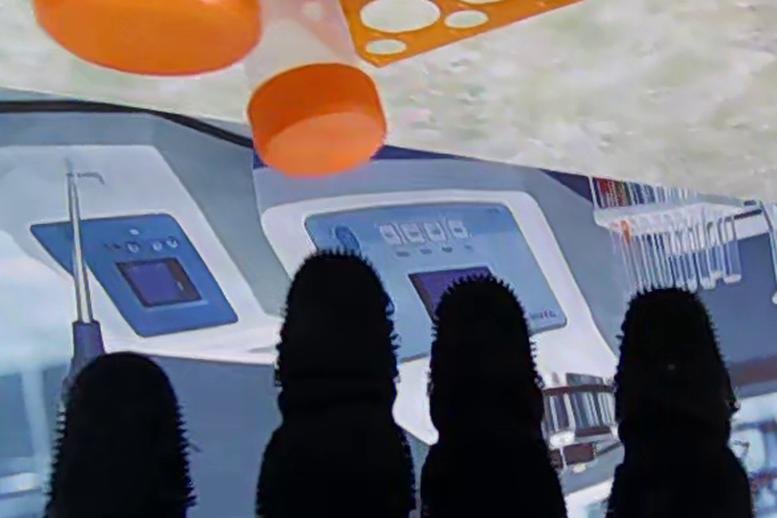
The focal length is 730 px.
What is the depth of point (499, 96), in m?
0.503
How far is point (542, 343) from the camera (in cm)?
90.6
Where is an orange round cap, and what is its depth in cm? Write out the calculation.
Position in the image: (317, 114)
Edge pixels: (253, 134), (380, 106)
Size in pixels = √((380 − 253)² + (134 − 106)²) = 130 px
Physical size ≈ 3.2 cm
Distance = focal length × physical size ÷ size in pixels = 730 × 3.2 ÷ 130 = 18.0 cm
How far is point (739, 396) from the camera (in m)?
1.295
